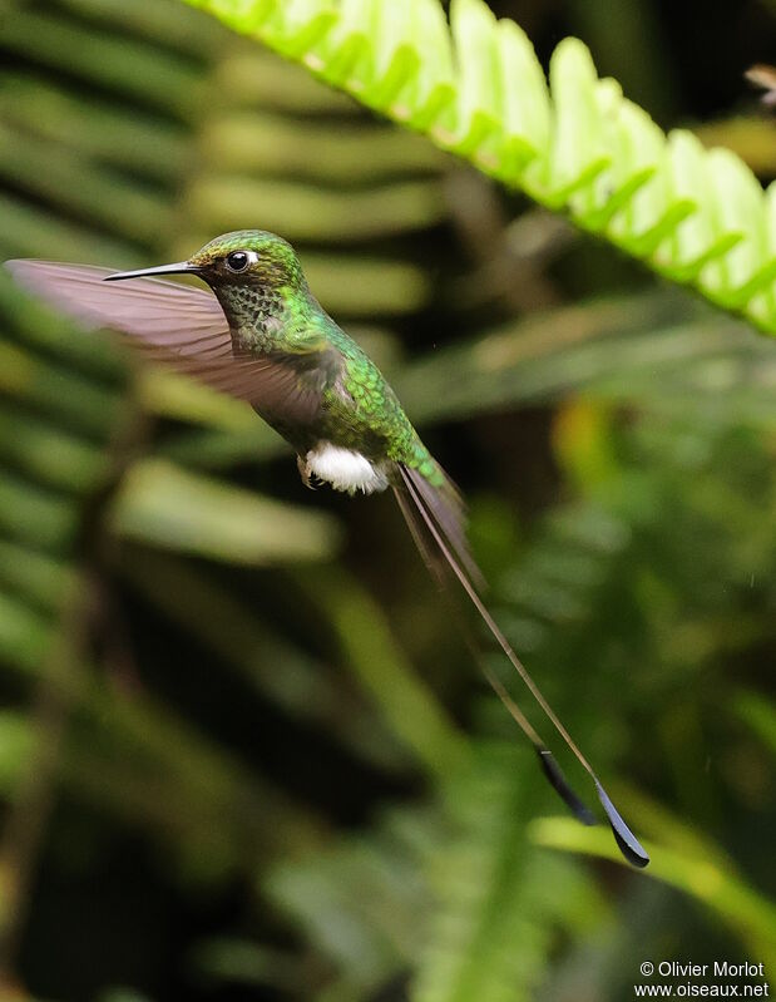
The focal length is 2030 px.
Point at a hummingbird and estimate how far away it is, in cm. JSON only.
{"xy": [307, 410], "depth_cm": 28.5}
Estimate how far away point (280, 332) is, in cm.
28.4
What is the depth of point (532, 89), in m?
0.30
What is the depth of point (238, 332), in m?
0.28
